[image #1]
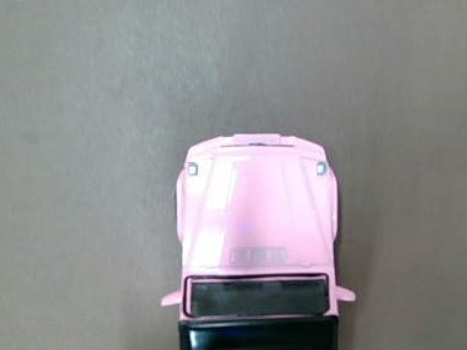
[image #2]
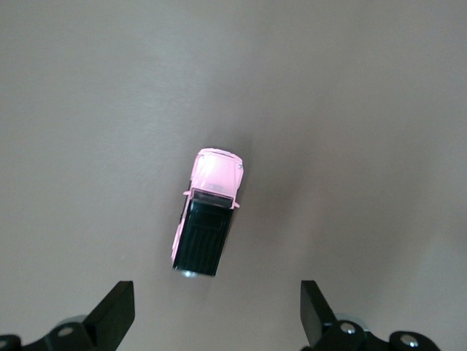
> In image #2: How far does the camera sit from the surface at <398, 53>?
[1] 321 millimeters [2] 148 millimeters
[1]
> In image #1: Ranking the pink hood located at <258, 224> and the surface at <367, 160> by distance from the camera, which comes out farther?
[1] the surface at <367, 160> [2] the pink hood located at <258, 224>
[1]
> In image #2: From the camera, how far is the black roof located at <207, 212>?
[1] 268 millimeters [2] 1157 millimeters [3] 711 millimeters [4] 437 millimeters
[1]
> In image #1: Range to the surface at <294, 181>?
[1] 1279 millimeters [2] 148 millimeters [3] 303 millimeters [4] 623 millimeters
[2]
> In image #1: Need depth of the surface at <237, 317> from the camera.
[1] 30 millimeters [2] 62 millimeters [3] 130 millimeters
[3]
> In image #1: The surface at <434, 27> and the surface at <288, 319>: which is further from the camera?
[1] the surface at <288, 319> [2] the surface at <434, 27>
[2]
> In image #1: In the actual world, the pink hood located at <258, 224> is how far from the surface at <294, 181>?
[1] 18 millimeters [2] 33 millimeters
[1]
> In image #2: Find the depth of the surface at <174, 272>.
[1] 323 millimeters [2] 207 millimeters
[1]
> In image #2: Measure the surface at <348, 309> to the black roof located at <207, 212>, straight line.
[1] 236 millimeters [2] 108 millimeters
[1]
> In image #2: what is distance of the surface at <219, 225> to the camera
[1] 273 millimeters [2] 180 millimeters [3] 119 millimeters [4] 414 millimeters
[1]
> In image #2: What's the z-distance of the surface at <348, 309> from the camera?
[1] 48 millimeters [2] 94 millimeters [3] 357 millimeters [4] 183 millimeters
[3]
